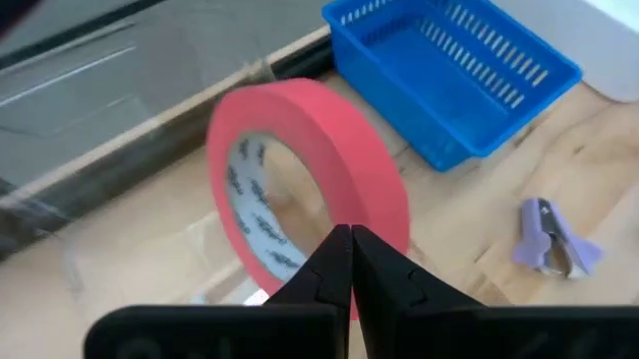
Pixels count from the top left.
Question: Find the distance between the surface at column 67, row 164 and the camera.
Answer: 20.9 cm.

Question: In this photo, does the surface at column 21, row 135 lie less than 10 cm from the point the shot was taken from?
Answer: No.

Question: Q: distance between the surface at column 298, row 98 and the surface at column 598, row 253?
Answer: 22.4 cm.

